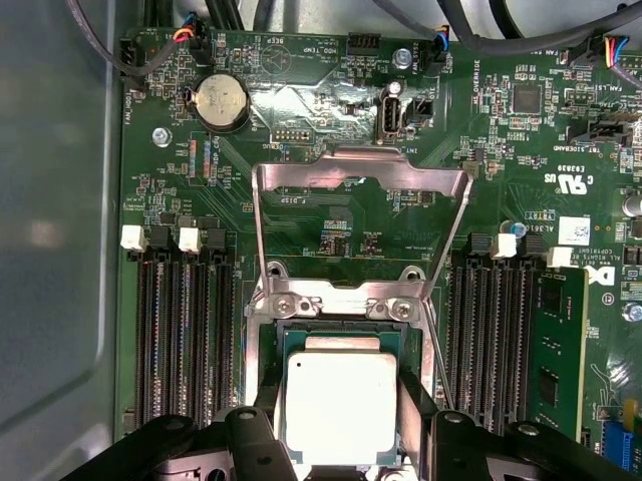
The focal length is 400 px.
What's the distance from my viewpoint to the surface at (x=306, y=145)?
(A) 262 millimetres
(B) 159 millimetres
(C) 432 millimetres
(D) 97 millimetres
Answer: B
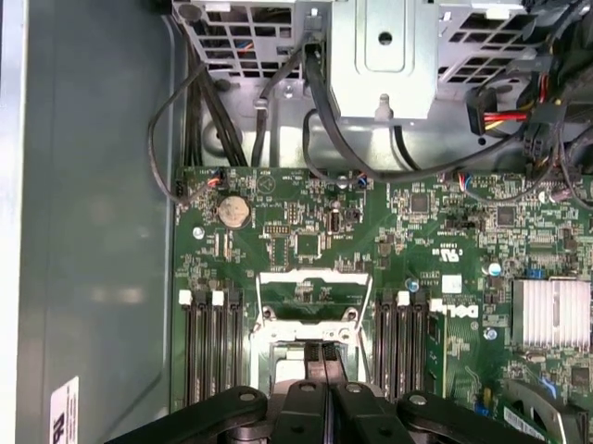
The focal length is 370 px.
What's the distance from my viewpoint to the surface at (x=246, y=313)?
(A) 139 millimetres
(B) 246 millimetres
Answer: B
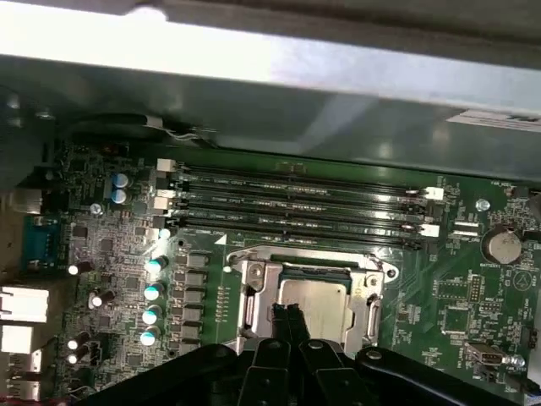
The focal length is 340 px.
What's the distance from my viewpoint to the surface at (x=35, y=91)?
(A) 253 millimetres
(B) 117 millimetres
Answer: B
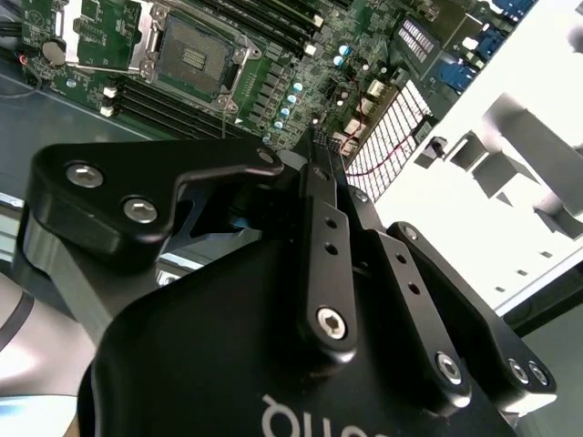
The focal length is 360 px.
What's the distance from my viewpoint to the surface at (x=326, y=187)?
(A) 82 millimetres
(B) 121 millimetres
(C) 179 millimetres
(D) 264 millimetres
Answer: B
